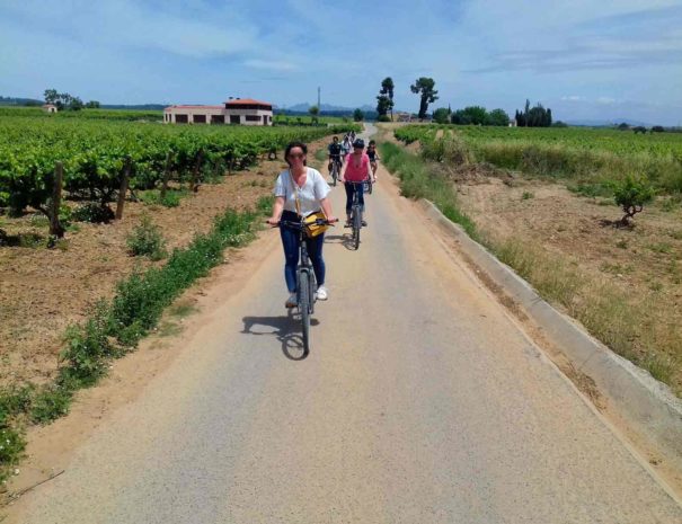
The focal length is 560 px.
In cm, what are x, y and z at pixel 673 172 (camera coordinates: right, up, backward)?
(1145, 307, -1933)

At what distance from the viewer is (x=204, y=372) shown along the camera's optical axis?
16.9 feet

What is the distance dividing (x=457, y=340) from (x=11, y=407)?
13.9 feet

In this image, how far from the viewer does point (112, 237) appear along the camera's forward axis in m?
10.5

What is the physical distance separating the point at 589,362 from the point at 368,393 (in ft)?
7.83

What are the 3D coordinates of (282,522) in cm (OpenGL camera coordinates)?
(-34, -152, -327)

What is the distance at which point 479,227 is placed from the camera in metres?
14.0

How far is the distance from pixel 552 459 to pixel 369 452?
131 centimetres

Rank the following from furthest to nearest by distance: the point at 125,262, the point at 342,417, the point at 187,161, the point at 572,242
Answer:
the point at 187,161
the point at 572,242
the point at 125,262
the point at 342,417

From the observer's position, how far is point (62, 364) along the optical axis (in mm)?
5062

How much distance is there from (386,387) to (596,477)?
1.82 metres

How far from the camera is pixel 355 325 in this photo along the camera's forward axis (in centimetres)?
655

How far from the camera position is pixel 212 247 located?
9.24m

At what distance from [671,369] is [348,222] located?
294 inches

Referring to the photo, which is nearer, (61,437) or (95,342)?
(61,437)

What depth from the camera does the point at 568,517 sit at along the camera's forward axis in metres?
3.40

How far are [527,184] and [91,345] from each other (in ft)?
66.9

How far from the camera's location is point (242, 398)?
15.4 feet

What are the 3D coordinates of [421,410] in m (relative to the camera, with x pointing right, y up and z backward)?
(0.65, -1.22, -4.59)

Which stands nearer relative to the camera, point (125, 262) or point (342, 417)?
point (342, 417)

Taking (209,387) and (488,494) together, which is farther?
(209,387)

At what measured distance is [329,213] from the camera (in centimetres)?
611

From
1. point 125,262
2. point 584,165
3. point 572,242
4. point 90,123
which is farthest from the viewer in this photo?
point 90,123
